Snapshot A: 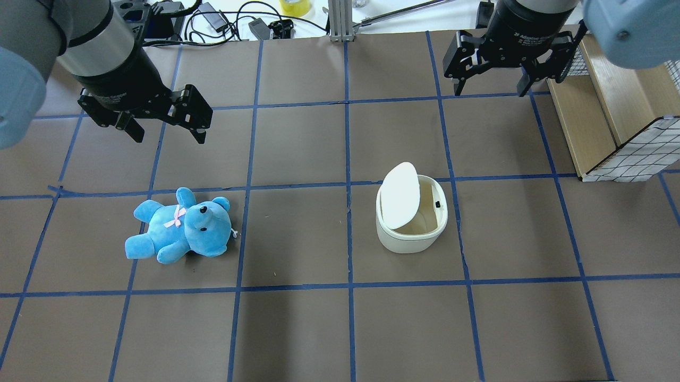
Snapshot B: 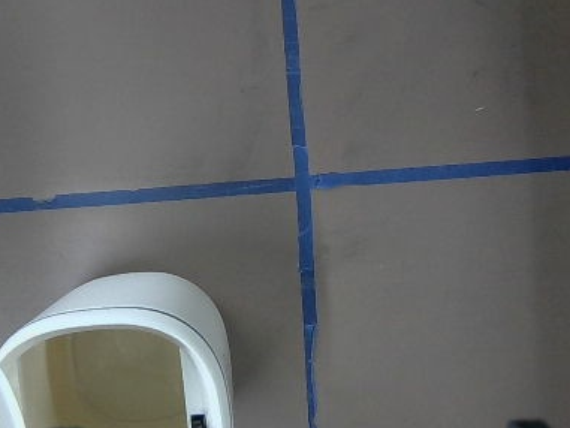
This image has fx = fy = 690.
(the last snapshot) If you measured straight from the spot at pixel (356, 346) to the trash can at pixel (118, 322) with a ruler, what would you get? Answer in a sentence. I'd say 0.204 metres.
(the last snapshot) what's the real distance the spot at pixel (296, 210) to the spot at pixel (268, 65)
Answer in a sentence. My estimate is 0.102 metres.
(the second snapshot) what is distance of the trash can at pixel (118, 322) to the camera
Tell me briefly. Somewhere near 0.355 metres.
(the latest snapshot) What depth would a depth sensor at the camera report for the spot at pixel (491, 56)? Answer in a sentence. I'd say 0.474 metres.
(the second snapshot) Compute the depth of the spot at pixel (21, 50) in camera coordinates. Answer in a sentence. The spot at pixel (21, 50) sits about 0.458 metres away.
